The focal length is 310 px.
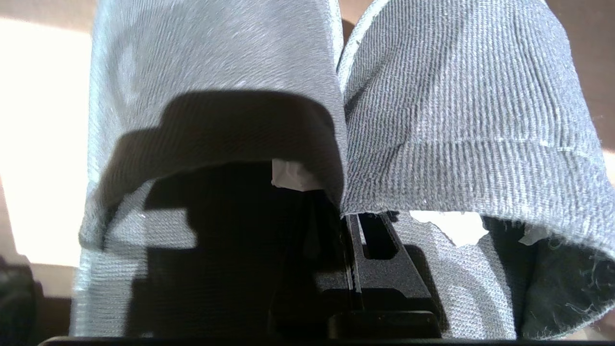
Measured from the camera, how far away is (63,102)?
1.293ft

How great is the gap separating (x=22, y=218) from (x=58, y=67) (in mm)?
212

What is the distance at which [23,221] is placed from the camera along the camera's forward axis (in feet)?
1.37

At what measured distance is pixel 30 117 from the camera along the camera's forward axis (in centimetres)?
39.3

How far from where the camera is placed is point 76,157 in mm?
411

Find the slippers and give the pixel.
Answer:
(461,119)

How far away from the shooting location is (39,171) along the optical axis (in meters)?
0.41

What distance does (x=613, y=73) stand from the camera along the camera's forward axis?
50.7 centimetres

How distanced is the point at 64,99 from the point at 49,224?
176mm

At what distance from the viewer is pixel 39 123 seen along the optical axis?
39.6 centimetres

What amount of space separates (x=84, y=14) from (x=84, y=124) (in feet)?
0.44

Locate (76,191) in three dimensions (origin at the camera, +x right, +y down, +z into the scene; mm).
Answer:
(-318, 25, 421)

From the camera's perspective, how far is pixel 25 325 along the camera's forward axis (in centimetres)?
41.4

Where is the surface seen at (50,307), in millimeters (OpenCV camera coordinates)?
(-379, 199, 451)
